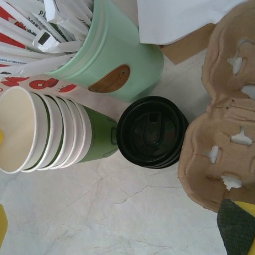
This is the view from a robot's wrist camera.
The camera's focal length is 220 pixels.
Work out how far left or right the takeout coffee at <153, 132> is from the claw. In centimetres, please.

Right 5.6 cm

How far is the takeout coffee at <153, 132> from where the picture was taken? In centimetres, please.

28.9 cm

